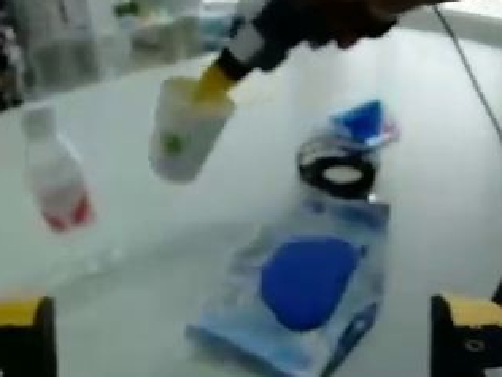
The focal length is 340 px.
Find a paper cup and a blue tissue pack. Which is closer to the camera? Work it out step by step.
Paper cup: at (186, 124), depth ≈ 28.8 cm
Blue tissue pack: at (296, 299), depth ≈ 25.8 cm
Compare the depths: 25.8 < 28.8
Closer: blue tissue pack
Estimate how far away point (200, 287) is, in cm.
29.6
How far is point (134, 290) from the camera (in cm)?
29.3
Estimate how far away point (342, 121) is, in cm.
50.8
